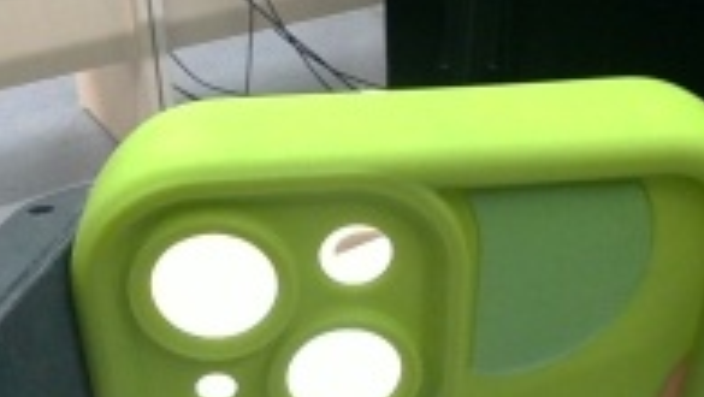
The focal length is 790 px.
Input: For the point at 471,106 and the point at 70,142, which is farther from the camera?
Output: the point at 70,142
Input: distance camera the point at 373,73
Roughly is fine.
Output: 8 feet
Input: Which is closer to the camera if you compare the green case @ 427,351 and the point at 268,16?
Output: the green case @ 427,351
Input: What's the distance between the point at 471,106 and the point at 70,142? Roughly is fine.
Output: 7 feet
